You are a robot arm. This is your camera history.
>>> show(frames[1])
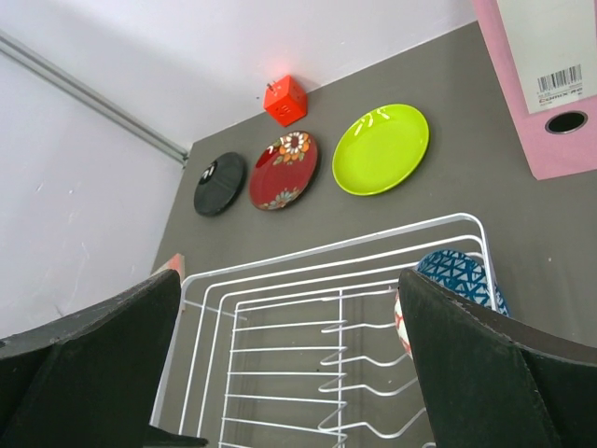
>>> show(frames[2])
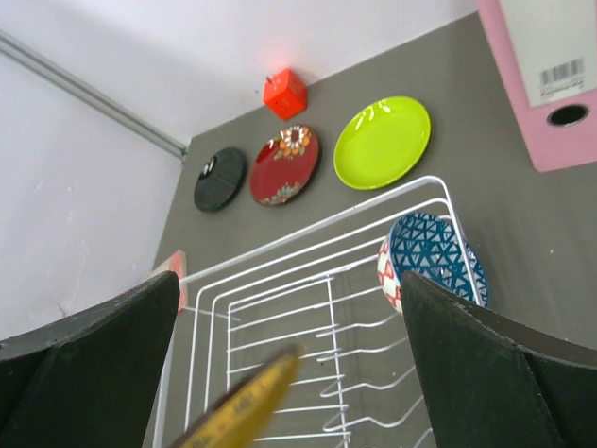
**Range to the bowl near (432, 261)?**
15.4in

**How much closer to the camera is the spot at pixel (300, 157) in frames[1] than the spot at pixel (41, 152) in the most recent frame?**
4.6in

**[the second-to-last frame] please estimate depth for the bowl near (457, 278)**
13.6in

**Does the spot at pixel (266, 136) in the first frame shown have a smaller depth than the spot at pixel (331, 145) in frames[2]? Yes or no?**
no

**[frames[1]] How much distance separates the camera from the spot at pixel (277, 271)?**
22.6in

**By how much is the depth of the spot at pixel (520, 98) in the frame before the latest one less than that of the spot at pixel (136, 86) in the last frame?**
20.4in

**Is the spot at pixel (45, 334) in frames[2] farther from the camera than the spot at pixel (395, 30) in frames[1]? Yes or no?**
no

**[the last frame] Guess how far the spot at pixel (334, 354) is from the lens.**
18.2in

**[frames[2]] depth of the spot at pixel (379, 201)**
19.8in

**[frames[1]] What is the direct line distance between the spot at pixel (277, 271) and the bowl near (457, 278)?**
11.6in

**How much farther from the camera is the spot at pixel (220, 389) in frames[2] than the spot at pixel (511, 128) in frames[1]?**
5.0in

